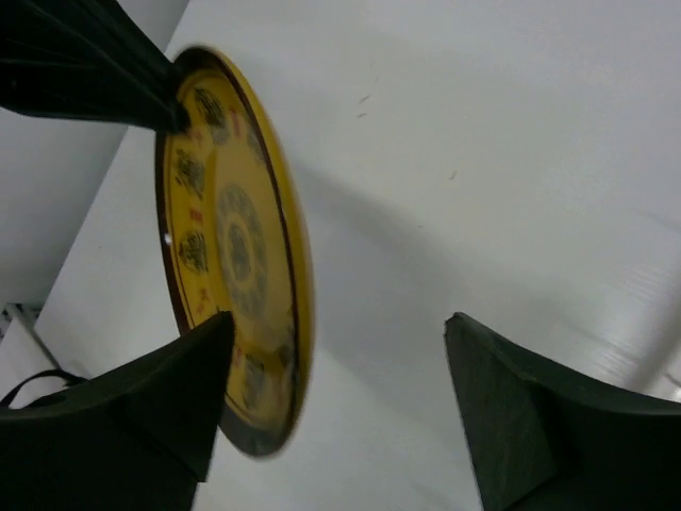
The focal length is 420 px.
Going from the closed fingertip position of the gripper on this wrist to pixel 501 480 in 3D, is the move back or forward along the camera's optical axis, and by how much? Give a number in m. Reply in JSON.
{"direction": "back", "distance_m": 0.051}

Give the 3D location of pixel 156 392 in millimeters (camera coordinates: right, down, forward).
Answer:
(-40, 27, 86)

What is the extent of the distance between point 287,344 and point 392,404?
255 mm

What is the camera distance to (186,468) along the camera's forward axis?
0.102 m

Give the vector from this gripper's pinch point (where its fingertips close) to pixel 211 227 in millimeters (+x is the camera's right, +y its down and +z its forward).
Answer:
(-55, -36, 26)

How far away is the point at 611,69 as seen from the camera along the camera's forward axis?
31.0 cm

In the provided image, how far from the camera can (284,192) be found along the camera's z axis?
0.101 m

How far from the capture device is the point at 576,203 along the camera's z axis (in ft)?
1.006

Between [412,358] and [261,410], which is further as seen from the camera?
[412,358]

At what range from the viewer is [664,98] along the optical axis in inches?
11.46

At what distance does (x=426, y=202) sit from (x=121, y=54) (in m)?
0.257

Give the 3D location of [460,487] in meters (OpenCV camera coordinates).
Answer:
(0.084, 0.170, 0.311)

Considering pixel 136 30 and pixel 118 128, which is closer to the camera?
pixel 136 30

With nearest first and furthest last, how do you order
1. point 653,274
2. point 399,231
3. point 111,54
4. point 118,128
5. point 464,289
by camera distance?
point 111,54
point 653,274
point 464,289
point 399,231
point 118,128

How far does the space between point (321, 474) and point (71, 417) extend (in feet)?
1.137

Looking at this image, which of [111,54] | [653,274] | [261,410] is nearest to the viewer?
[261,410]

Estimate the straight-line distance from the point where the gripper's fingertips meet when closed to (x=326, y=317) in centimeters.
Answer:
24.3

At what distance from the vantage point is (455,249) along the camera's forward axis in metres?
0.343

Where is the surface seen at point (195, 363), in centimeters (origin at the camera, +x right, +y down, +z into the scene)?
(-3.9, 2.7, 10.8)

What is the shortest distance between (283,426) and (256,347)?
3.0 centimetres

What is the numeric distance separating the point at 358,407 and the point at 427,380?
0.220 ft

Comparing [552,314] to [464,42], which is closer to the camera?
[552,314]

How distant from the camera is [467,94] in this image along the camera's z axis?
36.0 cm

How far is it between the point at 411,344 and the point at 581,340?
0.411 feet

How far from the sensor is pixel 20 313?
0.657m

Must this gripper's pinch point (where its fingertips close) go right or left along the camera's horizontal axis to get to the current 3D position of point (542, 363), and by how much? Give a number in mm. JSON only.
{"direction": "right", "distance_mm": 47}

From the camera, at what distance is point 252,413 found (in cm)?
13.9
